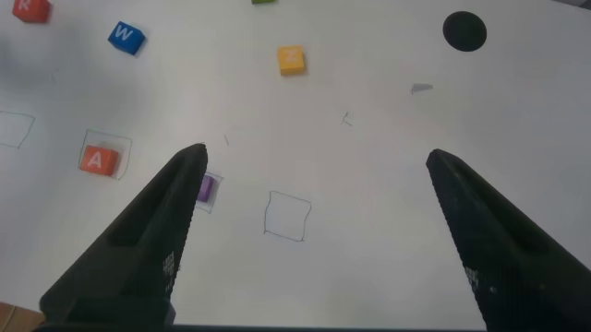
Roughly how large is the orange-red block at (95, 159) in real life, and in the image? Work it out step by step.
True size ≈ 3.5 cm
Opposite edges: (83, 156), (114, 164)
Apparent size = sqrt((114 - 83)^2 + (164 - 156)^2) = 32 px
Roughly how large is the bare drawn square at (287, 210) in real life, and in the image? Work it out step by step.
True size ≈ 4.8 cm
Opposite edges: (281, 236), (291, 196)
Apparent size = sqrt((291 - 281)^2 + (236 - 196)^2) = 41 px
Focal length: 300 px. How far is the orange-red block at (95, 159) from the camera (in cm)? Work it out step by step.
Depth = focal length * true size / apparent size = 300 * 3.5 / 32 = 32.8 cm
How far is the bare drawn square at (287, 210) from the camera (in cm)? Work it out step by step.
Depth = focal length * true size / apparent size = 300 * 4.8 / 41 = 35.1 cm
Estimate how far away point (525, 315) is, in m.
0.07
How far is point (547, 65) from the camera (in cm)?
39.0
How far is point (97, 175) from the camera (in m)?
0.35
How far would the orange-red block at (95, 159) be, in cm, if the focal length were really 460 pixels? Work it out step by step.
Depth = focal length * true size / apparent size = 460 * 3.5 / 32 = 50.3 cm
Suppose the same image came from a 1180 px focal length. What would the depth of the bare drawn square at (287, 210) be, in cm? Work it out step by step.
Depth = focal length * true size / apparent size = 1180 * 4.8 / 41 = 138.1 cm
